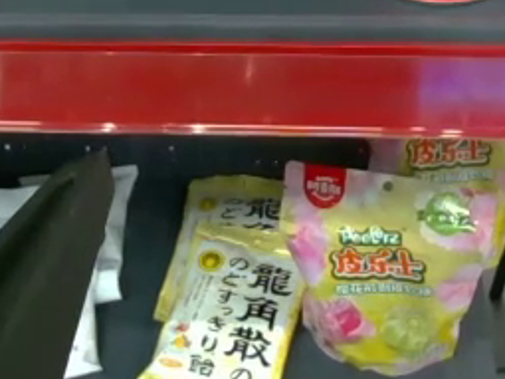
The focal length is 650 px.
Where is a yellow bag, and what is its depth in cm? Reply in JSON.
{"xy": [220, 356], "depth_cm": 62.0}
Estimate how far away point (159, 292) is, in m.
0.69
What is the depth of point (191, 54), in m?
0.27
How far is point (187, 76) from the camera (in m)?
0.27
